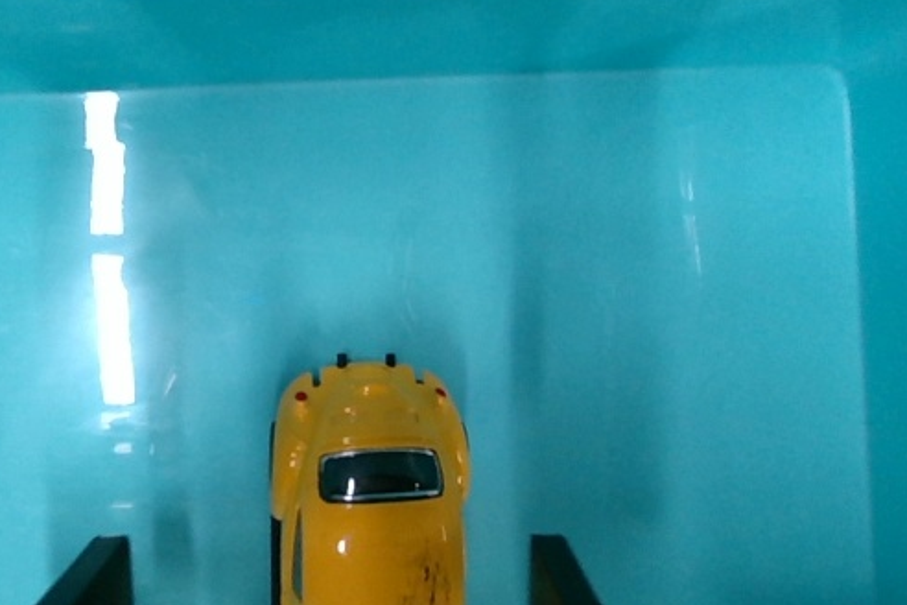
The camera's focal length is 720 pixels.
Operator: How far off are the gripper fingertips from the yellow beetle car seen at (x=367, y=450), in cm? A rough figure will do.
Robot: 4 centimetres
